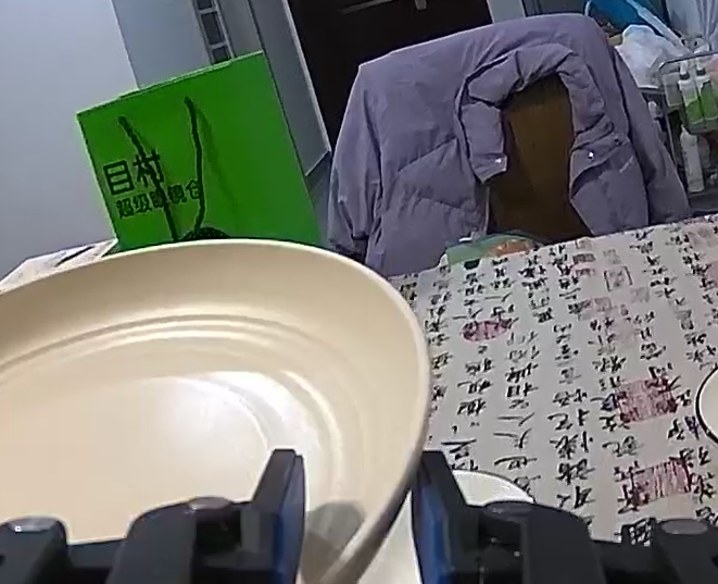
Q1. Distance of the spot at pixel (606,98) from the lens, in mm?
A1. 1290 mm

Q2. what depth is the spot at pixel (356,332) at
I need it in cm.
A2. 19.2 cm

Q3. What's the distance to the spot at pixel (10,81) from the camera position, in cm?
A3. 303.8 cm

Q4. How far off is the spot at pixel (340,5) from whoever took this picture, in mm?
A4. 4991 mm

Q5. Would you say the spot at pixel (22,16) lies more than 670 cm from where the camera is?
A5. no

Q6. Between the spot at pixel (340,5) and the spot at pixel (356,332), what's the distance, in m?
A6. 5.145 m

